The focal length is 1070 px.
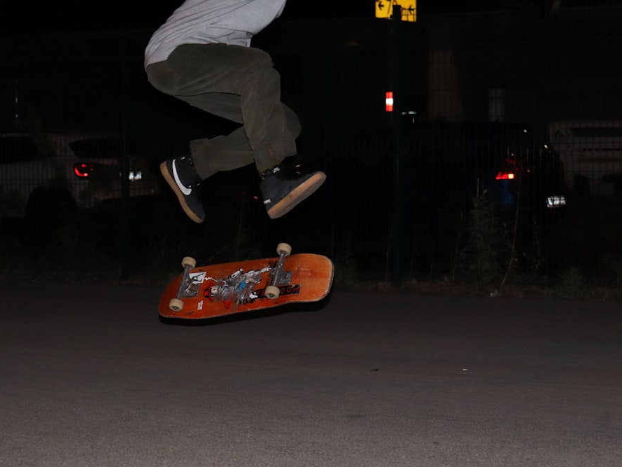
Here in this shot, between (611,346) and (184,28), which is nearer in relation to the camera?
(184,28)

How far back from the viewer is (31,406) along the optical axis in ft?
18.8

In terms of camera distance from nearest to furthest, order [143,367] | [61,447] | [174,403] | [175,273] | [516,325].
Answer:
[61,447], [174,403], [143,367], [516,325], [175,273]

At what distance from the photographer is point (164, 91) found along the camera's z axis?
210 inches

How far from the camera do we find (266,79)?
515 centimetres

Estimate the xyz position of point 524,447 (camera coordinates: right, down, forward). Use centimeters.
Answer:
(97, 97, 487)

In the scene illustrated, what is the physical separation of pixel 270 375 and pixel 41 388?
1.38 m

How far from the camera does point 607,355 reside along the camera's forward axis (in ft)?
23.9

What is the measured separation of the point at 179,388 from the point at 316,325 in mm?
2632

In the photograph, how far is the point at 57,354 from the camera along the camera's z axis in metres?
7.39

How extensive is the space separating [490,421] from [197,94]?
2.22m

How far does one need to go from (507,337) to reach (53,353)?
10.9 ft

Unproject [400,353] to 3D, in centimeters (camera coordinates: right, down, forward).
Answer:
(62, 83, 743)

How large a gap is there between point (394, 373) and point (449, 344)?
1.19 meters

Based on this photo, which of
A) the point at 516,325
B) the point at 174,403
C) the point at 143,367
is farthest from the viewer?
the point at 516,325

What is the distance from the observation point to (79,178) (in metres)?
12.4

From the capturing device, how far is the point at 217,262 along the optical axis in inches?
471

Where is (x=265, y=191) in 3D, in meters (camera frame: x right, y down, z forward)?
(-0.23, -0.21, 5.39)

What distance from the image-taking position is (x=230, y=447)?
191 inches

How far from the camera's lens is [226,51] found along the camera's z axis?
5110mm

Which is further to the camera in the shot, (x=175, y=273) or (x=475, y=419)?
(x=175, y=273)

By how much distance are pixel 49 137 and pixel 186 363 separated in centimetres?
610

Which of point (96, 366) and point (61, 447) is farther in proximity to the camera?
point (96, 366)
